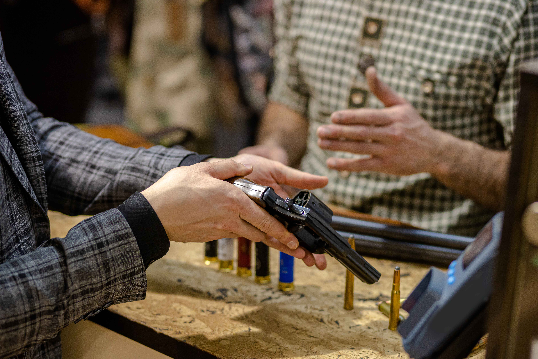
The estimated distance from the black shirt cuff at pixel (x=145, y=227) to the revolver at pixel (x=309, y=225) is 20.5 centimeters.
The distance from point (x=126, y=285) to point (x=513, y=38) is 76.0 centimeters.
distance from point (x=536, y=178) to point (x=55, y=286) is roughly 52.4 centimeters
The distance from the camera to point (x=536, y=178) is 59.4 centimeters.
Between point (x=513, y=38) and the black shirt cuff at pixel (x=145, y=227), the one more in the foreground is the black shirt cuff at pixel (x=145, y=227).
